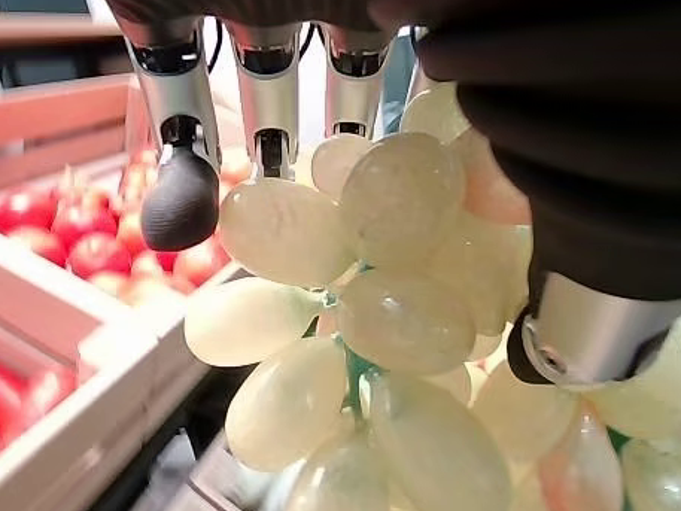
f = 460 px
Tell me how far into the scene the surface at (140, 15) sits, measured from the camera. Report lengths in mm.
about 83 millimetres
Is the surface at (426, 207) more distant from the camera than 200 millimetres?
no
How far back from the surface at (395, 289) is the surface at (11, 169) along the optical axis in mm?
about 484 millimetres
Please estimate how far the surface at (140, 15) lies from the surface at (112, 312). Report lengths in mm.
about 275 millimetres
From the camera, how far is the surface at (112, 312) in mm?
about 316 millimetres
Is the camera more than 80 millimetres away from the surface at (601, 255)?
no
I want to know how far the surface at (331, 237) is from the camera. Report lengths in mm.
about 108 millimetres
In three-dimensional space, how far apart are the surface at (331, 237) and the surface at (395, 289) in mm?
about 19 millimetres
